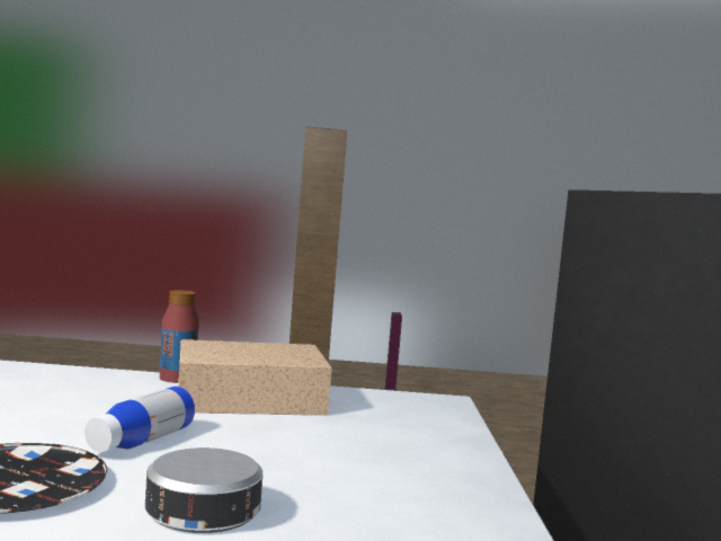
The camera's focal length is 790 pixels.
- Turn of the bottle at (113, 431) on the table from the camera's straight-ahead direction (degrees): 25 deg
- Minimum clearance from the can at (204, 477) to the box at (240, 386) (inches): 7.9 inches
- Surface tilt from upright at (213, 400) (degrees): 0 deg
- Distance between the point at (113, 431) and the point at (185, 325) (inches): 10.7 inches
